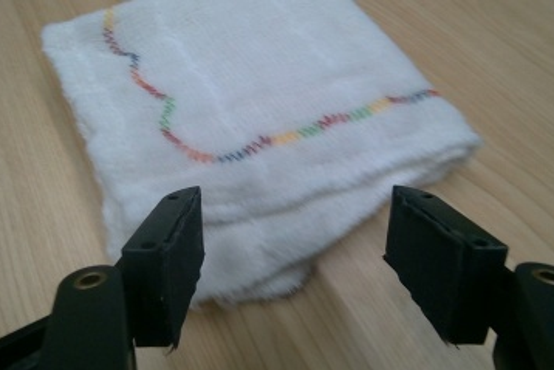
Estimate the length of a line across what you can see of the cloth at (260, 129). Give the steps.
Physical span ≈ 13.9 cm
Edges: (99, 181), (423, 78)
Apparent span = √((423 - 99)² + (181 - 78)²) = 340 px
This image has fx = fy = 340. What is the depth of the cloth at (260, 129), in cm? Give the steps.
Distance = focal length · physical span / apparent span = 340 · 13.9 / 340 = 13.9 cm
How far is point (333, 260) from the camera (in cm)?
13.1
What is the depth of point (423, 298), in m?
0.080
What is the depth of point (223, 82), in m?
0.139
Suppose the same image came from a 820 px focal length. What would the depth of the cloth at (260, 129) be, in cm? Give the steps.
Distance = focal length · physical span / apparent span = 820 · 13.9 / 340 = 33.5 cm
